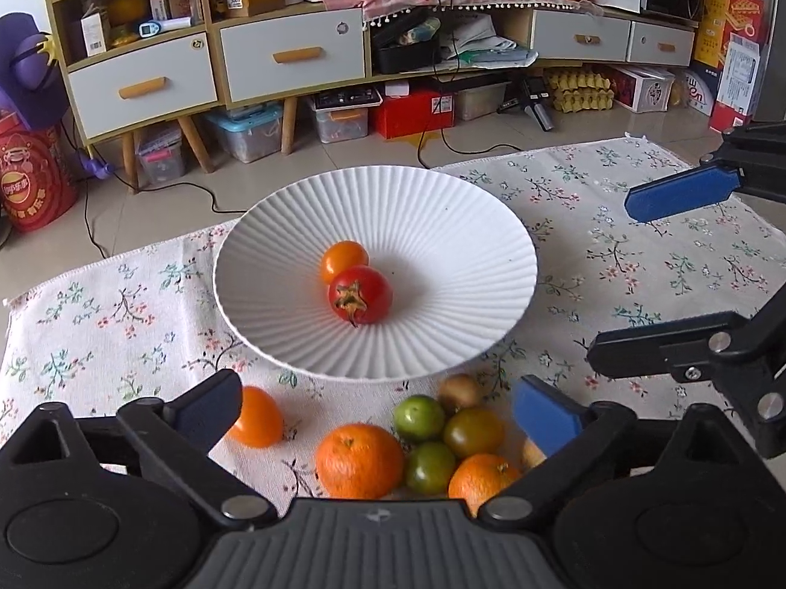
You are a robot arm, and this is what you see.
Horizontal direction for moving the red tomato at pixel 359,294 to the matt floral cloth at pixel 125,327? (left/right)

left

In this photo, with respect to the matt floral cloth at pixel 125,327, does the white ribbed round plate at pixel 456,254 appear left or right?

right

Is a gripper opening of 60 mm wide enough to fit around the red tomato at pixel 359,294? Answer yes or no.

yes

